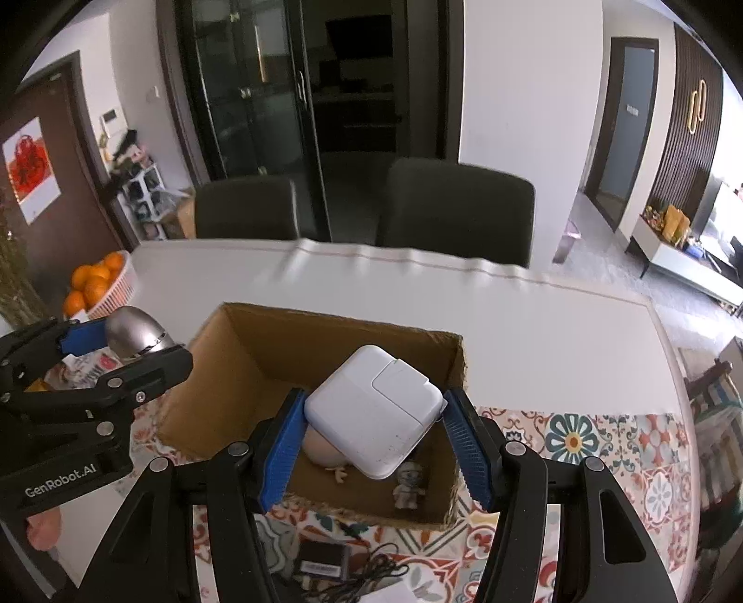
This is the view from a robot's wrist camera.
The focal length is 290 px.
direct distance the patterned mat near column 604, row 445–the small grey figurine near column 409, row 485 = 281 mm
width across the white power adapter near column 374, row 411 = 42 mm
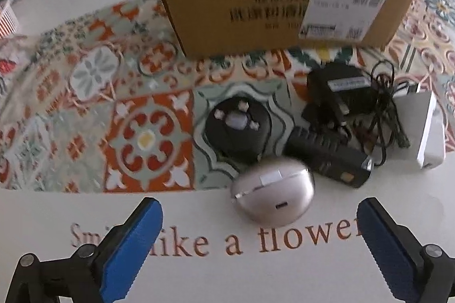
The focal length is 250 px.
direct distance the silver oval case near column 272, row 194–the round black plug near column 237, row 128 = 57 mm
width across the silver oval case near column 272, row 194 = 56 mm
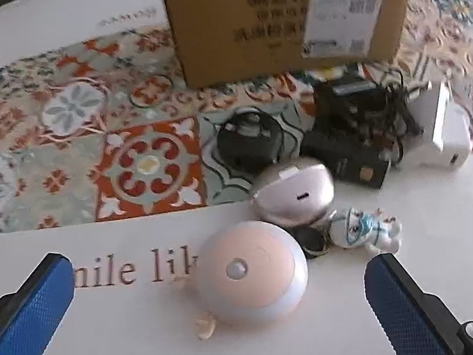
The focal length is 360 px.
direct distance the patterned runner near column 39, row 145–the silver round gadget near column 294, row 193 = 265 mm
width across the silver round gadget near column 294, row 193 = 61 mm
